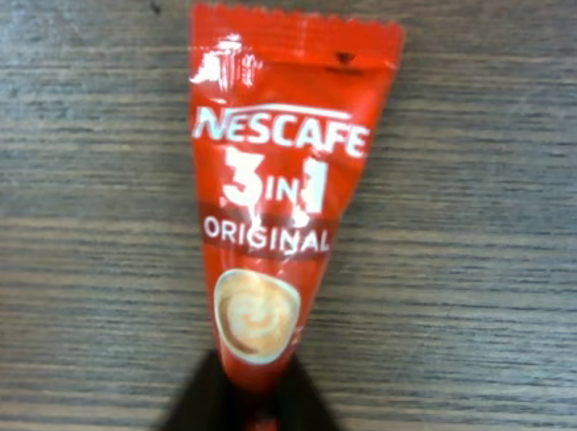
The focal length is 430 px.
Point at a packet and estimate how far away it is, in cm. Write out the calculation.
Location: (295, 70)
Edge pixels: (259, 393), (299, 13)
Size in the image = sqrt((299 - 259)^2 + (393 - 13)^2) = 382 px
Physical size: about 6.7 cm
Distance from the camera = focal length * physical size / size in the image = 430 * 6.7 / 382 = 7.5 cm
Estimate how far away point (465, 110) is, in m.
0.08
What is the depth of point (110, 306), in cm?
9.6
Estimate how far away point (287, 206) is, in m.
0.07
